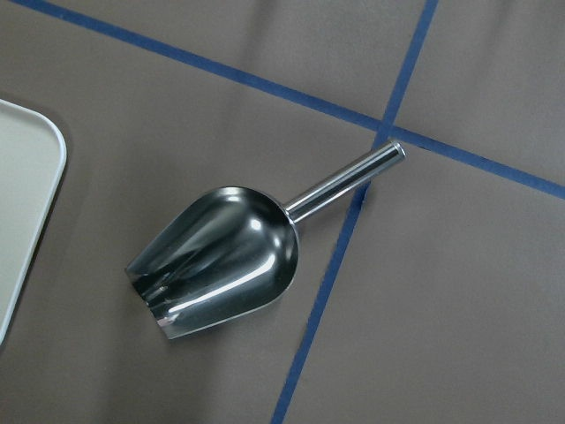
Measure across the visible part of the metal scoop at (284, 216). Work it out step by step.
Actual size ≈ 23.5 cm
Endpoints: (149, 307), (397, 142)
Apparent size = √((397 - 149)² + (307 - 142)²) = 298 px
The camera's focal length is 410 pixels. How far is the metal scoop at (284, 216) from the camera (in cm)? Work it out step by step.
Distance from the camera = focal length × actual size / apparent size = 410 × 23.5 / 298 = 32.3 cm
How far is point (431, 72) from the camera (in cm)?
33.1
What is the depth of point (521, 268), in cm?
33.9
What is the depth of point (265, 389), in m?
0.34
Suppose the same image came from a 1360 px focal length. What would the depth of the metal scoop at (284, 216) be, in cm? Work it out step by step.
Distance from the camera = focal length × actual size / apparent size = 1360 × 23.5 / 298 = 107.2 cm
